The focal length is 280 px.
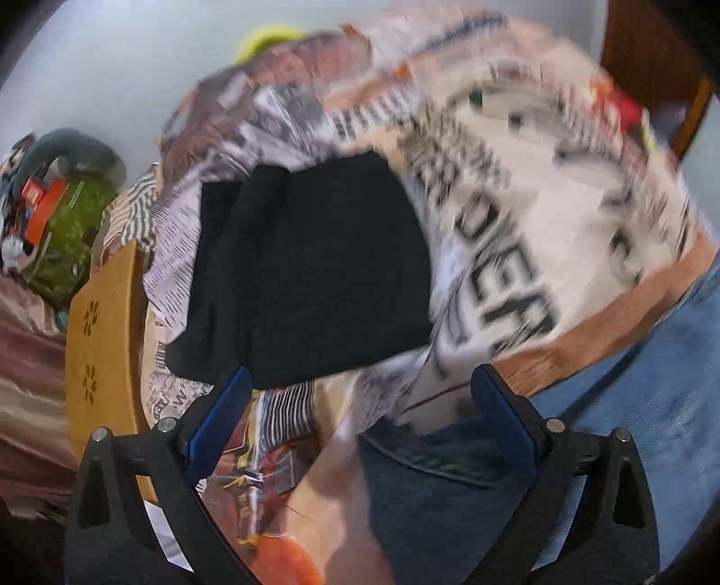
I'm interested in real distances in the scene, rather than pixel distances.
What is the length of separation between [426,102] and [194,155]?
328mm

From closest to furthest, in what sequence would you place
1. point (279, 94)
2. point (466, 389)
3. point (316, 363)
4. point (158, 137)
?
point (466, 389) < point (316, 363) < point (279, 94) < point (158, 137)

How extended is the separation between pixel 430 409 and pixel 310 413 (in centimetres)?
11.1

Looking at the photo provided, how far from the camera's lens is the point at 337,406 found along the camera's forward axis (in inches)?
8.29

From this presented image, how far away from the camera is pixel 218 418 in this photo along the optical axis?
0.245 feet

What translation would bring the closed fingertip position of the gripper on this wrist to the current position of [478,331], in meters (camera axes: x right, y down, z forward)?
(0.066, -0.011, 0.015)

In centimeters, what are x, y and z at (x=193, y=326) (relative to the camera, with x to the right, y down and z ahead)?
(-16.8, 3.6, 23.9)

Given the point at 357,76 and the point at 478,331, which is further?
the point at 357,76

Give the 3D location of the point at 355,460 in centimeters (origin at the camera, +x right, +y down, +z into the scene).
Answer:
(-0.4, 12.5, 17.6)

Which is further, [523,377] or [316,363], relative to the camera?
[316,363]

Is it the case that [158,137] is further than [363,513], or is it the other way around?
[158,137]

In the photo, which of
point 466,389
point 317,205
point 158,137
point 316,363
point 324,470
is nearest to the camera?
point 466,389

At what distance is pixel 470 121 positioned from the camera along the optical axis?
0.699 feet

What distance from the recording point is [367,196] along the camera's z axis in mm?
266

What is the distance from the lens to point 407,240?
232mm

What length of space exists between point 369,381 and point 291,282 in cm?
11.5

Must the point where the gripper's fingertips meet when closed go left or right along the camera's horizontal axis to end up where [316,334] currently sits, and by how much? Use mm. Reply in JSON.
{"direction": "left", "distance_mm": 37}

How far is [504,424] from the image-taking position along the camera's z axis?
0.249 ft

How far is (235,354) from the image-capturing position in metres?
0.23

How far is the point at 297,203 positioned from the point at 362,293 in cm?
13.9

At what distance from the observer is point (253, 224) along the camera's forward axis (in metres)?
0.27

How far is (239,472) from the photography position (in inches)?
7.33

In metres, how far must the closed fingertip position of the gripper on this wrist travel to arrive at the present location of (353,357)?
0.08

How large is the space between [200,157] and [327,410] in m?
0.36

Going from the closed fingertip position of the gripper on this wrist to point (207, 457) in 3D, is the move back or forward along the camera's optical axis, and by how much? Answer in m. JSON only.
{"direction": "back", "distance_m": 0.068}

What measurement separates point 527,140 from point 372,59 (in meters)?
0.30

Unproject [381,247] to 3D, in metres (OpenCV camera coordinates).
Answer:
(0.017, -0.037, 0.238)
